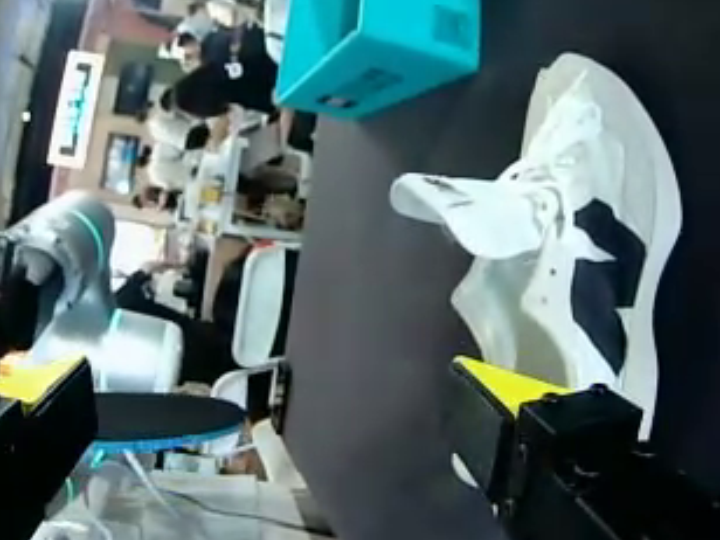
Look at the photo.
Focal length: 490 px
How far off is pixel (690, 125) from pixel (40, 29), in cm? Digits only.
680.3

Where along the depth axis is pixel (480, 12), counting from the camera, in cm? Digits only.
47.2

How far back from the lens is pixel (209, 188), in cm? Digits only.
264.8

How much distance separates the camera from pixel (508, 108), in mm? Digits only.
437

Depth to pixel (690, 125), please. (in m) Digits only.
0.255

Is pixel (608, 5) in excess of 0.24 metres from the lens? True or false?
True.

